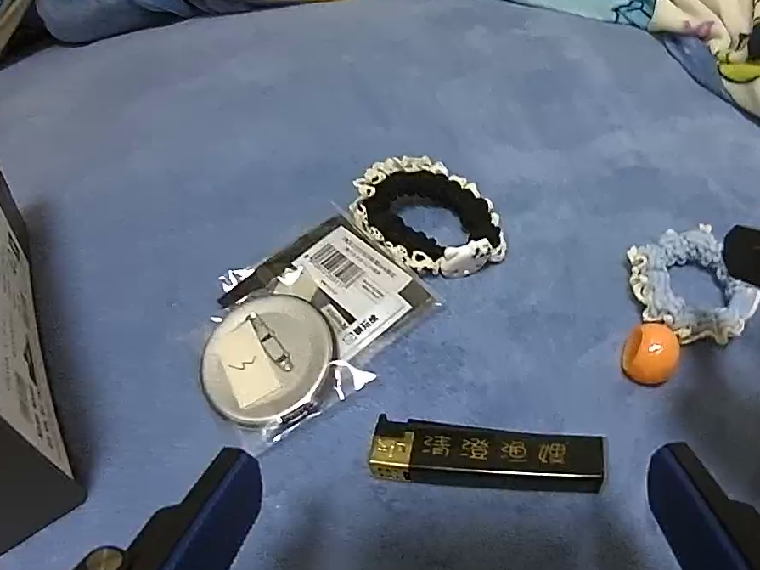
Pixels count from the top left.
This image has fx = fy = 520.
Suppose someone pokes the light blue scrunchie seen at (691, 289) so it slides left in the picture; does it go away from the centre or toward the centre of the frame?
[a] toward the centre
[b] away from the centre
[a] toward the centre
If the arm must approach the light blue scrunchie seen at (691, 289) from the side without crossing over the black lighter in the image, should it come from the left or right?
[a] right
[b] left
[a] right
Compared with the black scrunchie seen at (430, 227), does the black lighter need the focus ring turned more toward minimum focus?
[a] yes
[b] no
[a] yes
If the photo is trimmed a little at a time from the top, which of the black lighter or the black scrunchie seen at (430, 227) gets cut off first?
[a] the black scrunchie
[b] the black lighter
[a] the black scrunchie
